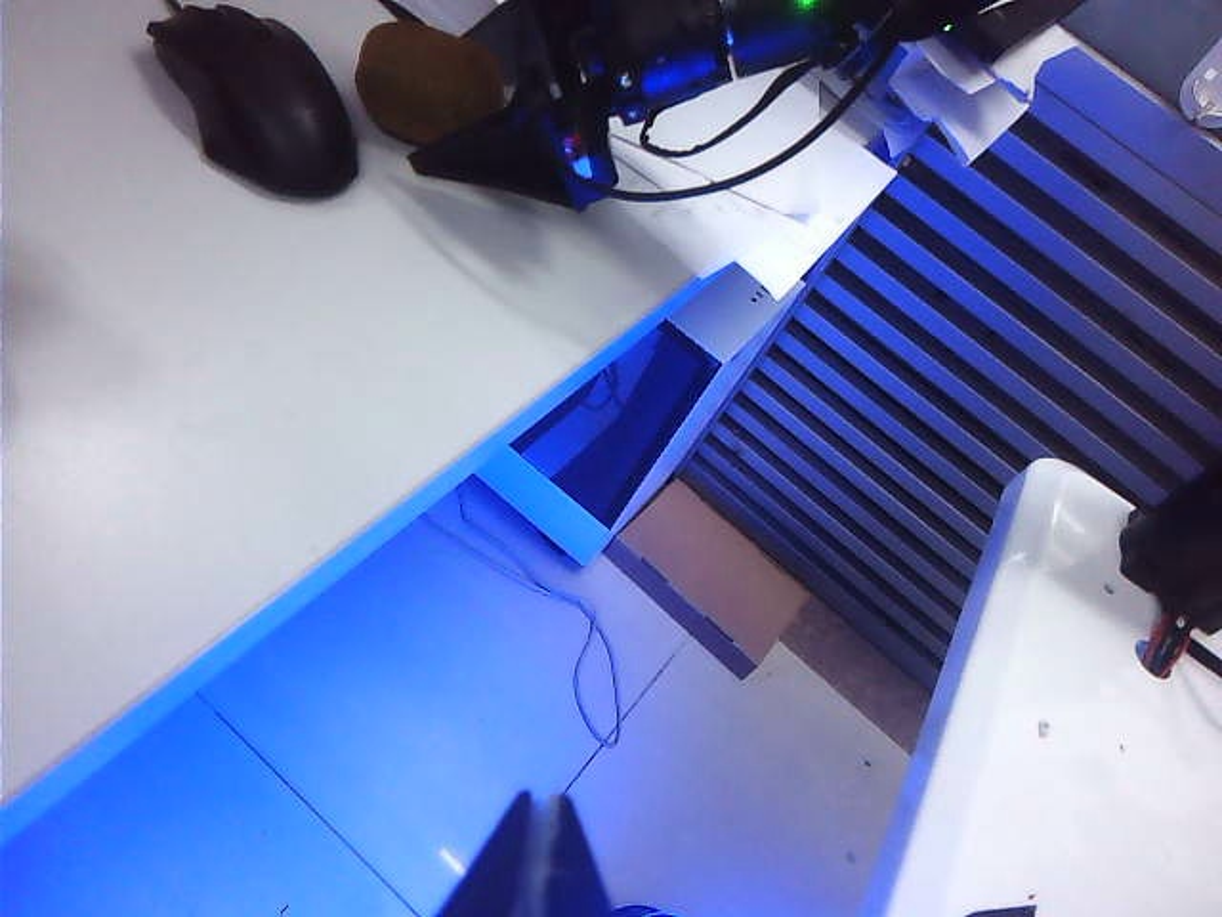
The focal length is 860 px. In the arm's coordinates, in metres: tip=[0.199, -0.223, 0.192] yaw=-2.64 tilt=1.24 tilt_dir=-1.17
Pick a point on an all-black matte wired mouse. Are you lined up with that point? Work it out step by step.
All-black matte wired mouse: pixel (264, 100)
Going straight down, the gripper lands: below the picture
Error right in the picture ≈ -0.119 m
Error up in the picture ≈ 0.320 m
Picture right, in the arm's axes = (cos(yaw), sin(yaw)) = (cos(-2.64), sin(-2.64)) = (-0.877, -0.481)
Picture up, in the arm's axes = (-sin(yaw), cos(yaw)) = (0.481, -0.877)
Move = error right * picture right + error up * picture up = -0.119 * (-0.877, -0.481) + 0.320 * (0.481, -0.877) = (0.258, -0.223) m
Goal = tip + move = (0.199, -0.223) + (0.258, -0.223) = (0.457, -0.446) m
Distance to move = sqrt(0.258^2 + (-0.223)^2) = 0.341 m
Lined up (within 0.02 m)? 0.341 >= 0.02, so no
